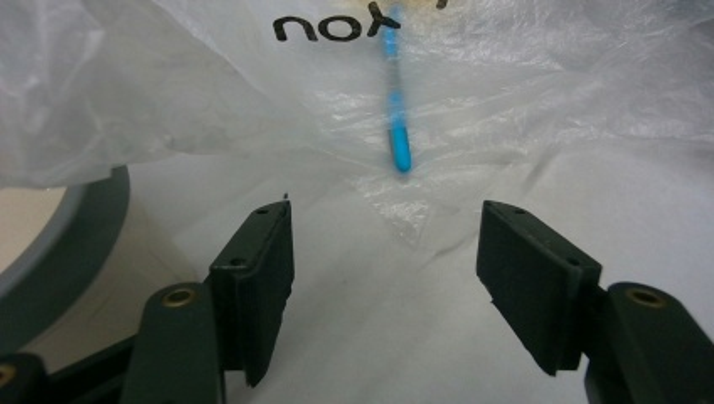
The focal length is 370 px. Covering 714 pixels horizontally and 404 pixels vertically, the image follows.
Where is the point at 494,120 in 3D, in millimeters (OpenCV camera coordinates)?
(76, -45, 201)

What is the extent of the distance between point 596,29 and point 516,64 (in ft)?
0.226

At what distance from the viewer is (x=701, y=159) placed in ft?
0.619

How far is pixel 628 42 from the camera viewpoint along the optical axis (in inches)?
9.16

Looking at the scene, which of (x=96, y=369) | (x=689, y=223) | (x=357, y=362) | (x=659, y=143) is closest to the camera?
(x=96, y=369)

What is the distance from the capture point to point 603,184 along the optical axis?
18.1 cm

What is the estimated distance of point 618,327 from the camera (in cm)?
6.0

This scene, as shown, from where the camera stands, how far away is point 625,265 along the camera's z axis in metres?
0.160

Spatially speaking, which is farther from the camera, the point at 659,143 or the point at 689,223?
the point at 659,143

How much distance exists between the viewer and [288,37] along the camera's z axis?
23.3cm

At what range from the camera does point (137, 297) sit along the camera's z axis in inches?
4.21

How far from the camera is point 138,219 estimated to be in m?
0.105

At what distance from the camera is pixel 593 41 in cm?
23.4

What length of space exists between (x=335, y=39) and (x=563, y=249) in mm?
201

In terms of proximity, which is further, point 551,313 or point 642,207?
point 642,207

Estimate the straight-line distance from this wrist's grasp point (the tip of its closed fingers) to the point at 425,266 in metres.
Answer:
0.055

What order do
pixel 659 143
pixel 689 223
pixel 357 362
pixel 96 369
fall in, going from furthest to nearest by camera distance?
1. pixel 659 143
2. pixel 689 223
3. pixel 357 362
4. pixel 96 369

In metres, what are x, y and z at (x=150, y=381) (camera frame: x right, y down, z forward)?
(-0.028, 0.024, 0.049)

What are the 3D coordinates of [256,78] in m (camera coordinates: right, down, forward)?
(-0.058, -0.073, 0.213)

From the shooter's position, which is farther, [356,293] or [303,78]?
[303,78]

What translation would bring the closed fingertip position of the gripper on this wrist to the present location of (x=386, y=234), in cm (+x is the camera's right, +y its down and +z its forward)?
(0.4, 0.7, 5.5)

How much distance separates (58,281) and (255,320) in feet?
0.136

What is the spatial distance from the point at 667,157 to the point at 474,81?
10.8 cm

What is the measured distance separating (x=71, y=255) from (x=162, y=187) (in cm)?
11.4

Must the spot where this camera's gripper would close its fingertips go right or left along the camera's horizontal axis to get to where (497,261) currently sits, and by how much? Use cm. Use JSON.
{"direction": "right", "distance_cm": 2.7}

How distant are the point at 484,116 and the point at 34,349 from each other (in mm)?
204

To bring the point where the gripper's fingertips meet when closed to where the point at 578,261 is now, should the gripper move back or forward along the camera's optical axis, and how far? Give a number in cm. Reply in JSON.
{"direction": "back", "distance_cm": 4.2}
